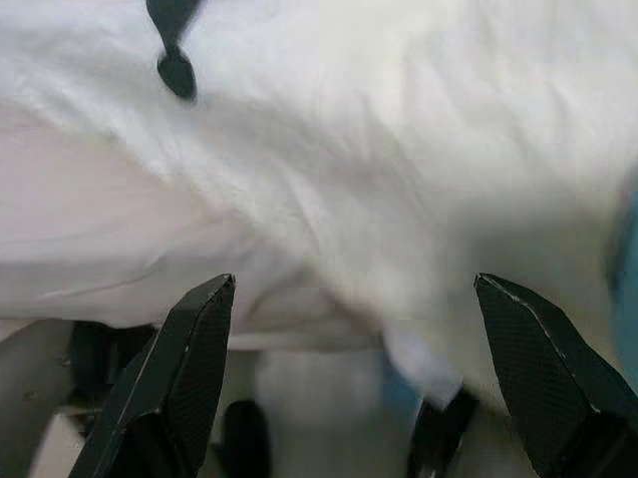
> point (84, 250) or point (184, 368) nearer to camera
point (184, 368)
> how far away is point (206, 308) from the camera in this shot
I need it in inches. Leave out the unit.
3.5
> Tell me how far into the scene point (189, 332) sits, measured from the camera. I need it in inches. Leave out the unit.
3.2
